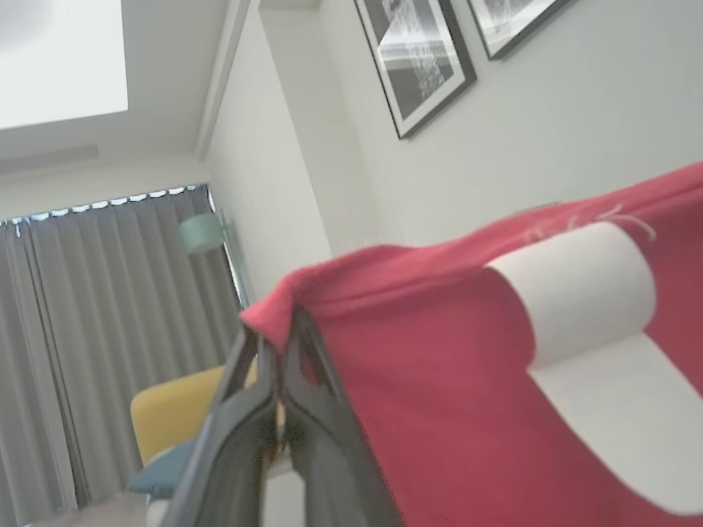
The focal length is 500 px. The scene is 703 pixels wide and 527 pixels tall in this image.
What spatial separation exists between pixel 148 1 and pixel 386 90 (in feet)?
4.00

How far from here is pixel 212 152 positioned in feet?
11.56

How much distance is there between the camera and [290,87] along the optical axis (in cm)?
213.0

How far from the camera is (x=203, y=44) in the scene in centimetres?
260.2

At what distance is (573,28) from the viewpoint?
124.7 cm

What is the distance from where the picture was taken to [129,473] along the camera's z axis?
323.6 centimetres

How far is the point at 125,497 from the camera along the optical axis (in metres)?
3.06

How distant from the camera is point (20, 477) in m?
2.96

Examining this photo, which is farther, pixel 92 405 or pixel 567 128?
pixel 92 405

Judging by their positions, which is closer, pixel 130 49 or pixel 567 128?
pixel 567 128

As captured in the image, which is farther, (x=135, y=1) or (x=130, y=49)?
(x=130, y=49)

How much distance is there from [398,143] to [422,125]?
0.541 ft

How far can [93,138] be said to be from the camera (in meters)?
3.14

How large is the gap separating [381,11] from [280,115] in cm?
61.8

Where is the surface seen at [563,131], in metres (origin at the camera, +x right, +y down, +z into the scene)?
(0.521, -0.329, 1.330)

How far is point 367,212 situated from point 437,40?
2.478 ft

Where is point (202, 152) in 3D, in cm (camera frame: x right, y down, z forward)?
(-115.4, -86.5, 375.7)

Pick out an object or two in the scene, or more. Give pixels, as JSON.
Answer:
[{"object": "white label", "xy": [589, 301]}, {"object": "garment", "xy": [489, 504]}]
